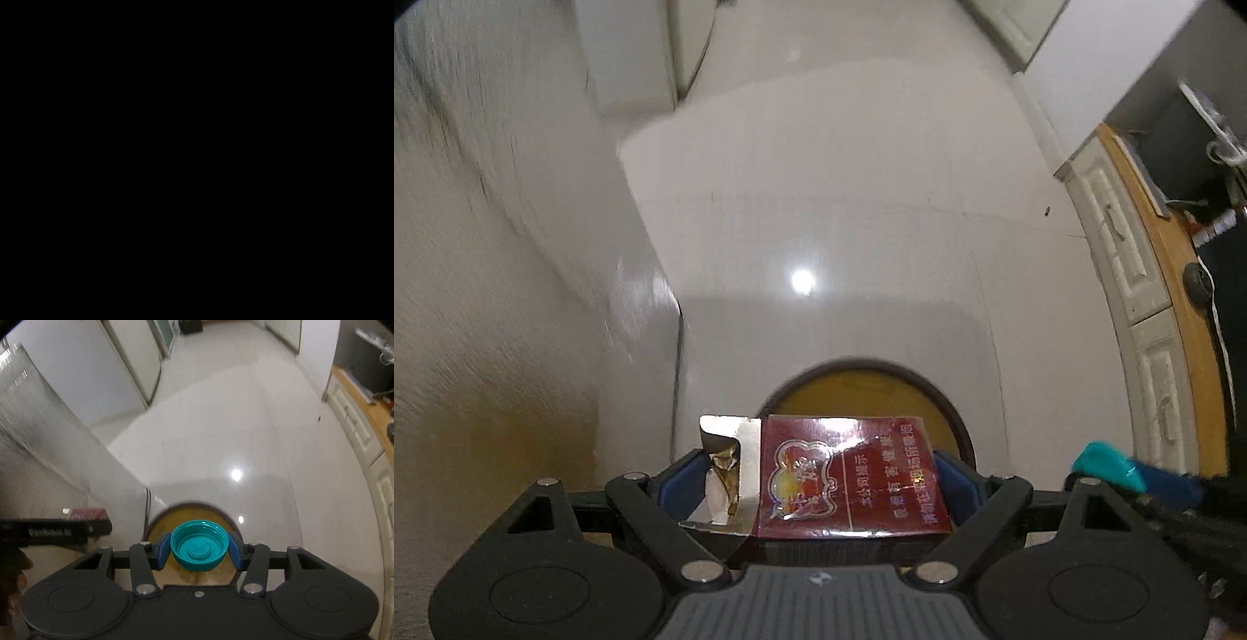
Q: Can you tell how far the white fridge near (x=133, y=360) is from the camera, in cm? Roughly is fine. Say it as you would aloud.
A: Seventy-seven centimetres
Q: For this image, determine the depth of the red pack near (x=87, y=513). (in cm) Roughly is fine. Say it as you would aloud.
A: Eighteen centimetres
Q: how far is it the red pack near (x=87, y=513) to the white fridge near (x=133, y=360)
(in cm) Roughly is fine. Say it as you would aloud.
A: Ninety-eight centimetres
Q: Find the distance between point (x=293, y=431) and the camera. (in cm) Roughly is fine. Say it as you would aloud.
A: Seventy-six centimetres
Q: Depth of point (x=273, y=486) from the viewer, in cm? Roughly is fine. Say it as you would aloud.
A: Sixty-eight centimetres
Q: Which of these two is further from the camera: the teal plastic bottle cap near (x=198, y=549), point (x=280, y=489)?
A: Point (x=280, y=489)
